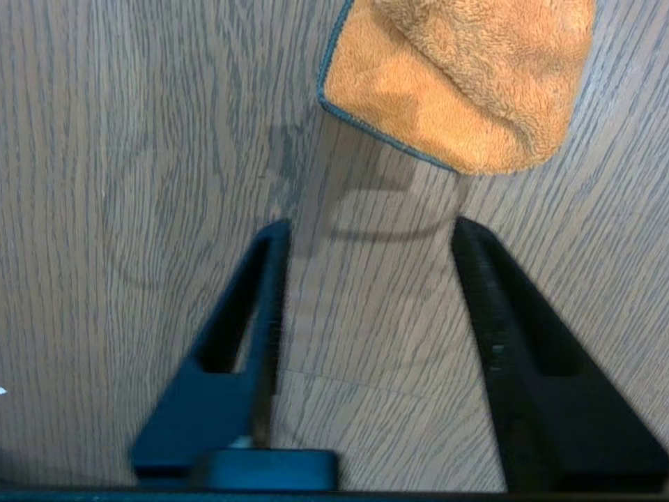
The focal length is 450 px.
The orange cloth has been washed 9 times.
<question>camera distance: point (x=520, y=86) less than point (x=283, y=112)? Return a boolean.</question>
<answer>true</answer>
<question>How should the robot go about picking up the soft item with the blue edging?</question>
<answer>Pinch a raised fold of the fabric between the fingers and lift it gently.</answer>
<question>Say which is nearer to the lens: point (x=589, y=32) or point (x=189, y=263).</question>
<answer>point (x=589, y=32)</answer>
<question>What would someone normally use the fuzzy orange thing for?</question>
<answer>Wiping and cleaning surfaces</answer>
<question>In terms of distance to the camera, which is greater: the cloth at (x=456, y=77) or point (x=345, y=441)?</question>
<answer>point (x=345, y=441)</answer>
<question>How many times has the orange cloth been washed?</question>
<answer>9 times</answer>
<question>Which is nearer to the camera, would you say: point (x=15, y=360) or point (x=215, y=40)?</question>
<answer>point (x=215, y=40)</answer>
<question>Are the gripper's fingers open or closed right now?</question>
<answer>Open</answer>
